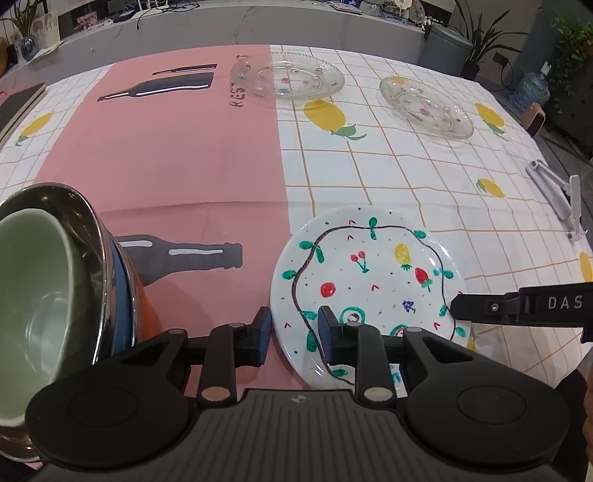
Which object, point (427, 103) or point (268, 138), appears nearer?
point (268, 138)

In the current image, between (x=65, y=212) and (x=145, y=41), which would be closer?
(x=65, y=212)

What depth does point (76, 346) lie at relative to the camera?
0.066 m

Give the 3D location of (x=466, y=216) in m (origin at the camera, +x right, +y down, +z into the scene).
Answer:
(0.170, -0.032, 0.240)

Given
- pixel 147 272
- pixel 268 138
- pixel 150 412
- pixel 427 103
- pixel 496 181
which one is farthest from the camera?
pixel 427 103

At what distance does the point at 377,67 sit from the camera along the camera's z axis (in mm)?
390

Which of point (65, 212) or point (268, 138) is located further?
point (268, 138)

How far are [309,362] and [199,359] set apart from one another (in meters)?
0.077

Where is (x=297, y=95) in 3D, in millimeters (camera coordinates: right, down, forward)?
(0, -186, 300)

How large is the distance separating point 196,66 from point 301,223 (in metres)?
0.319

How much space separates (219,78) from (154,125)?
0.123m

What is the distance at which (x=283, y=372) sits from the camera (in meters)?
0.152

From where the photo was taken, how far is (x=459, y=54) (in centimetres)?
95.9

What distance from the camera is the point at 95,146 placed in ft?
0.760

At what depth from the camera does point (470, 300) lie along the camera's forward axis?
159 mm

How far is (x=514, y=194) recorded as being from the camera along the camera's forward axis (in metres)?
0.277

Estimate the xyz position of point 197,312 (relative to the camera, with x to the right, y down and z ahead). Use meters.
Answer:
(-0.064, 0.041, 0.167)

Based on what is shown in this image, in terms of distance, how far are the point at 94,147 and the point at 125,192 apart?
3.95 inches

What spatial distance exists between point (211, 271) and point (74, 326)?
4.59 inches

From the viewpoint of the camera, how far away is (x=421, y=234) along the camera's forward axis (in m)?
0.205

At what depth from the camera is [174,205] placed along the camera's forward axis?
205mm

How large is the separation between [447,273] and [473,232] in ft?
0.254

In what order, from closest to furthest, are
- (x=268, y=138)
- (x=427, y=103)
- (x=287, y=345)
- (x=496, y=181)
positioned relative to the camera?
1. (x=287, y=345)
2. (x=268, y=138)
3. (x=496, y=181)
4. (x=427, y=103)
